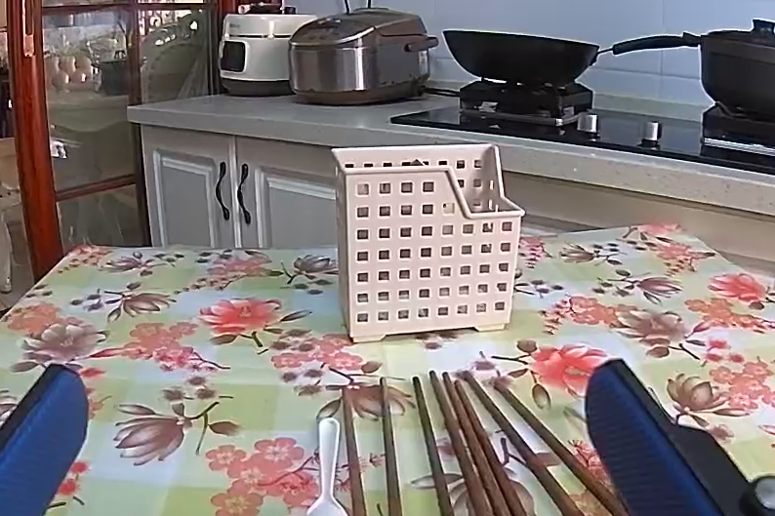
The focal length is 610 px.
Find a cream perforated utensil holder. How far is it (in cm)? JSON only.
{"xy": [424, 247], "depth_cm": 46.8}
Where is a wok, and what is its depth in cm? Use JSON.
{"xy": [521, 52], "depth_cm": 99.9}
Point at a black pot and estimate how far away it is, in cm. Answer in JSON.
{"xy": [765, 66], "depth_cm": 74.5}
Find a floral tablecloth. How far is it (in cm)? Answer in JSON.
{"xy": [184, 339], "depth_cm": 49.3}
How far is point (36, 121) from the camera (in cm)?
137.5
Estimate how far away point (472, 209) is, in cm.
54.0
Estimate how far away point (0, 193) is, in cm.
220.2
